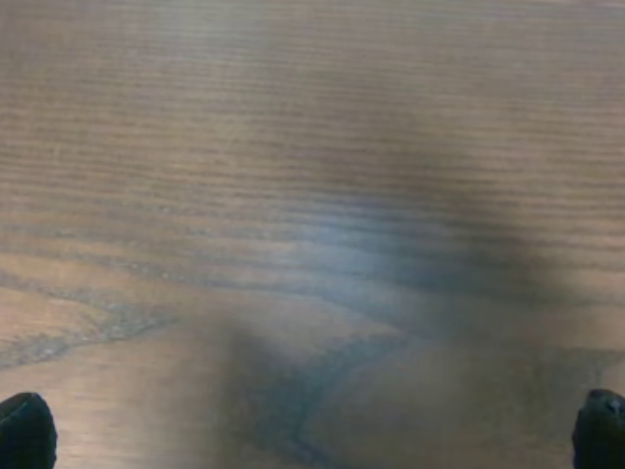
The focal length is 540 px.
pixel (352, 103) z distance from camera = 0.233 m
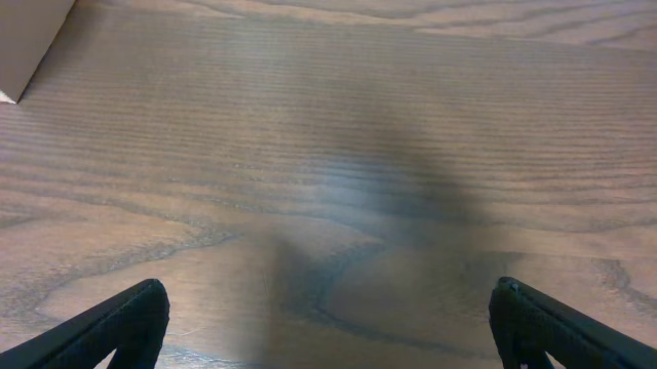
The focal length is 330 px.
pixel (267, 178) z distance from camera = 0.202 m
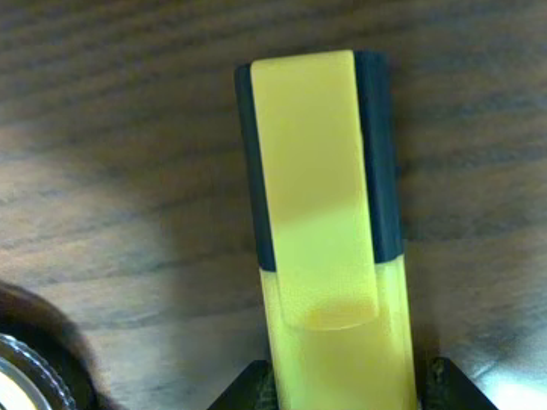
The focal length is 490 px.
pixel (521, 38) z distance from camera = 0.079 m
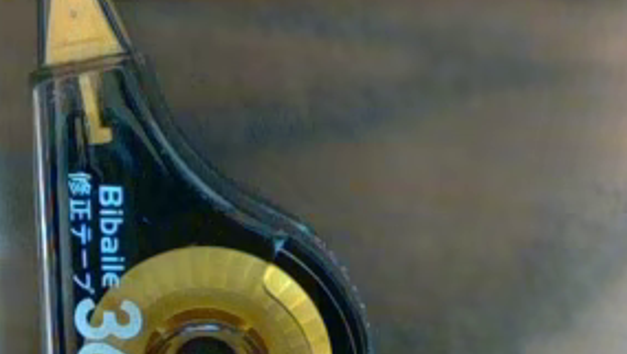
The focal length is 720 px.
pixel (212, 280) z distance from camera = 0.076 m
